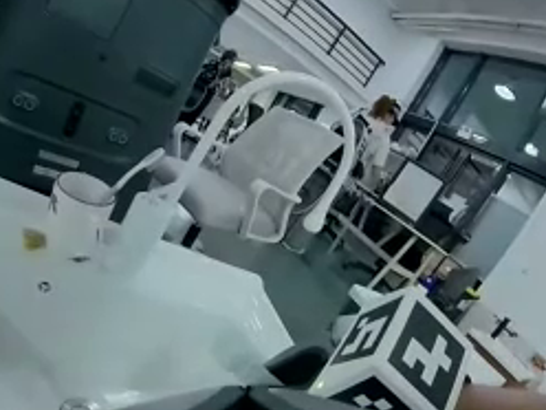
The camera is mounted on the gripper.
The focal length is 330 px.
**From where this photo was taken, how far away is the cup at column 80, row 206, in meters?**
~0.356 m

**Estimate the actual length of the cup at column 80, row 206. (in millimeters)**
~107 mm

